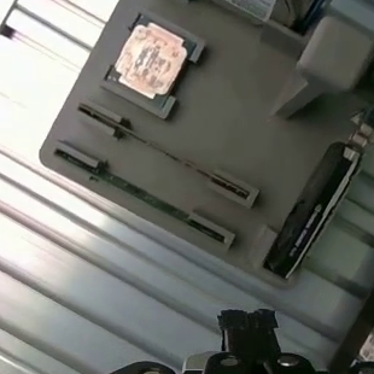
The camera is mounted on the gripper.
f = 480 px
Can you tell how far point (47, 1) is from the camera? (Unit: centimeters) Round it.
It's roughly 37 centimeters from the lens.
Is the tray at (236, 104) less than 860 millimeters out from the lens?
yes
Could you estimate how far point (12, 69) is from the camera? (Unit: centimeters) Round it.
That's 37 centimeters.
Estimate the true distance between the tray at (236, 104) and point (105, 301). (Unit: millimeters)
Estimated: 182 millimeters.
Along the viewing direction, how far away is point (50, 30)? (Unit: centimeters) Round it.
Point (50, 30) sits about 37 centimeters away.
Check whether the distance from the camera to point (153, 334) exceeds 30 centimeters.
yes
